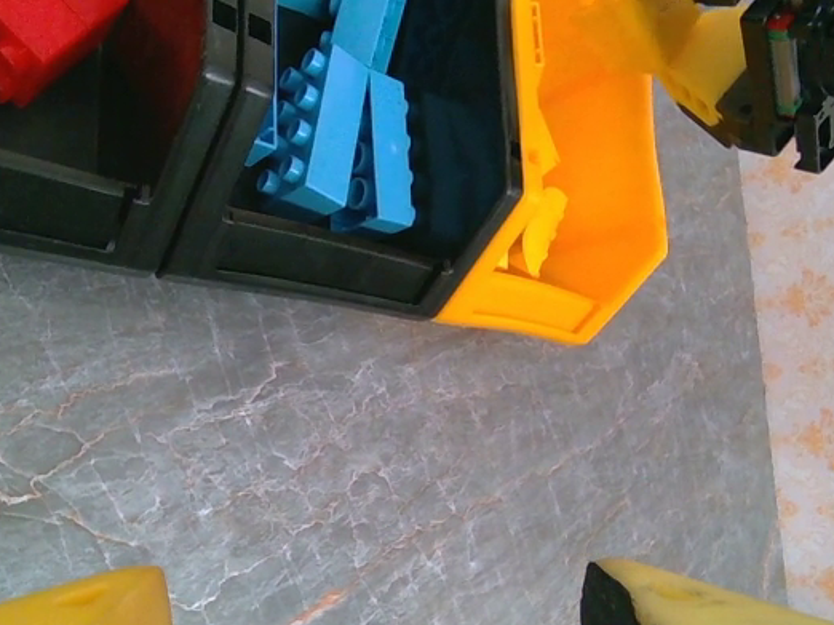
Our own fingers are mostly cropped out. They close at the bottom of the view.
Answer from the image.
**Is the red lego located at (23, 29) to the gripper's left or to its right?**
left

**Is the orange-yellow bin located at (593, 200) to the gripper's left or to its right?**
right

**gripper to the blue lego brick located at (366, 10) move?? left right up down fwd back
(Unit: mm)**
4 mm left, 90 mm up and 220 mm forward

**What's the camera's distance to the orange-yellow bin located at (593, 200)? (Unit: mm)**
333 mm

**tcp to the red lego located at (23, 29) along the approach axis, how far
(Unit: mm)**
122 mm

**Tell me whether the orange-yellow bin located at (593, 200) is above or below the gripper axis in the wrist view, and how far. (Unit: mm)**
5 mm up

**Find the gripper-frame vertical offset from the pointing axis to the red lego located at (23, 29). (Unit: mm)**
80 mm up

